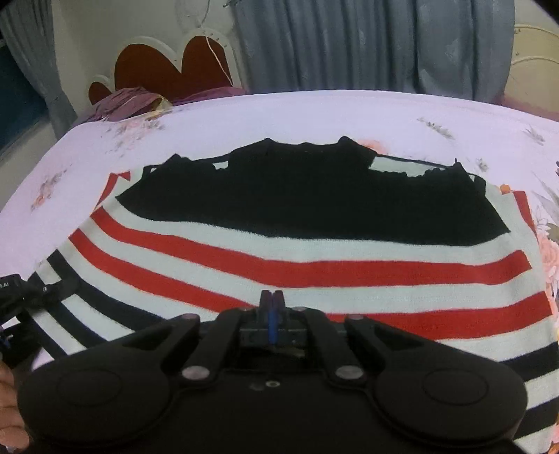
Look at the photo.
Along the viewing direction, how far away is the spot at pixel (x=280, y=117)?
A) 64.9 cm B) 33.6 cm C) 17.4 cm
B)
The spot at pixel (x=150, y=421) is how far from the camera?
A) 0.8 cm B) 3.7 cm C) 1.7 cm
B)
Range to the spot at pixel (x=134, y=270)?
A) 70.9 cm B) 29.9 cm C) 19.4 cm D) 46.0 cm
C)
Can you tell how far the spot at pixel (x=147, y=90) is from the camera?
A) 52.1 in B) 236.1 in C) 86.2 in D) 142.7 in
A)
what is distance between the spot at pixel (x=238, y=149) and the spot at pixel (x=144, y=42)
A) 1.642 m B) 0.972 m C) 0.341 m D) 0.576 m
A)
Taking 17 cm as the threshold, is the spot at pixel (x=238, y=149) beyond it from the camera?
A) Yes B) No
A)
